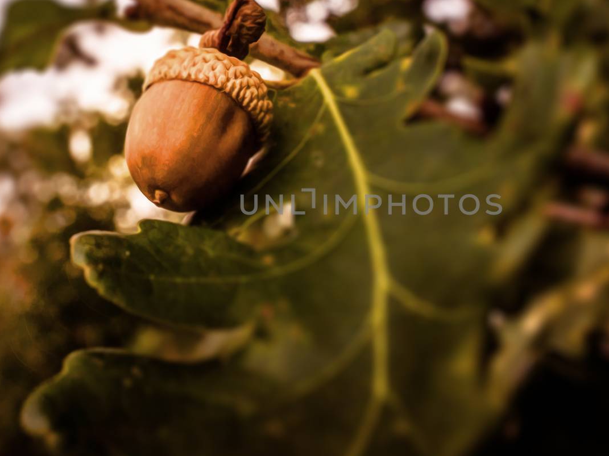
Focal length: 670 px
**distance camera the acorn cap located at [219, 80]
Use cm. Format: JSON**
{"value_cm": 8.9}

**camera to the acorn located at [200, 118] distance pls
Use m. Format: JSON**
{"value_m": 0.090}

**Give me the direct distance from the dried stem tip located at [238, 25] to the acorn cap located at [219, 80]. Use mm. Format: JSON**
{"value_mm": 8}

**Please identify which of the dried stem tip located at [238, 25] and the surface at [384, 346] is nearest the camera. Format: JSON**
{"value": "dried stem tip located at [238, 25]"}

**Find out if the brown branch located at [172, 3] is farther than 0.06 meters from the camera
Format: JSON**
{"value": true}

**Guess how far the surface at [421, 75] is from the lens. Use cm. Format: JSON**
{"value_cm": 11.2}

